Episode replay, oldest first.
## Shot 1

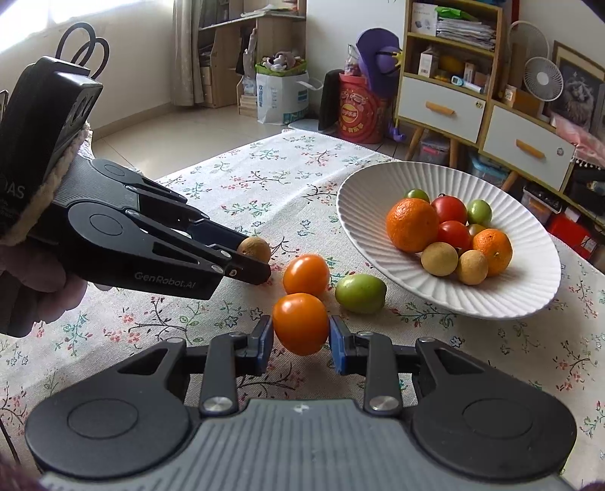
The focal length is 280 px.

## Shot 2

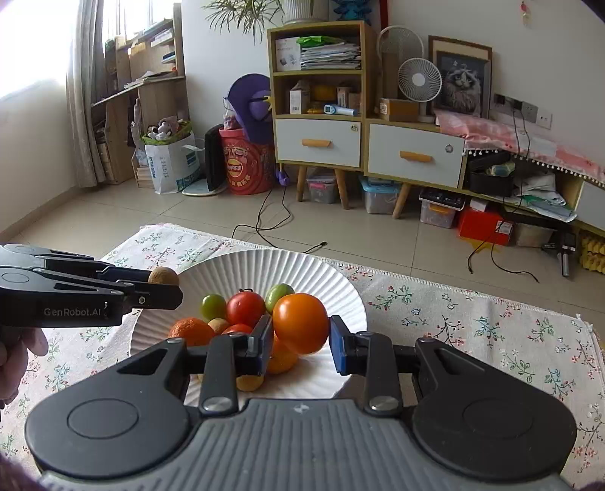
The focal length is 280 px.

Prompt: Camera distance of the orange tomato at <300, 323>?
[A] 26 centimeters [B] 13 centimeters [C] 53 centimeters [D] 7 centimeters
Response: [B]

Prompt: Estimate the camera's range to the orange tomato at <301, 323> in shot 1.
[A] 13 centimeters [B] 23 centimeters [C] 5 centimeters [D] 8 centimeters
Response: [A]

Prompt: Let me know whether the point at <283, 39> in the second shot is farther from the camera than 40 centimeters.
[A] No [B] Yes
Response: [B]

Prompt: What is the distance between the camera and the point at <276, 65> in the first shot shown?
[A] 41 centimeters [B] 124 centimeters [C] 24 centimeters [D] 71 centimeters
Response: [B]

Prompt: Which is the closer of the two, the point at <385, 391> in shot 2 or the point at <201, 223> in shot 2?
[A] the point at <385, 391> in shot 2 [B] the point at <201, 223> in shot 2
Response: [A]

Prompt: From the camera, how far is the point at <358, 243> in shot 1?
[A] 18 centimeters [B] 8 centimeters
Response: [A]

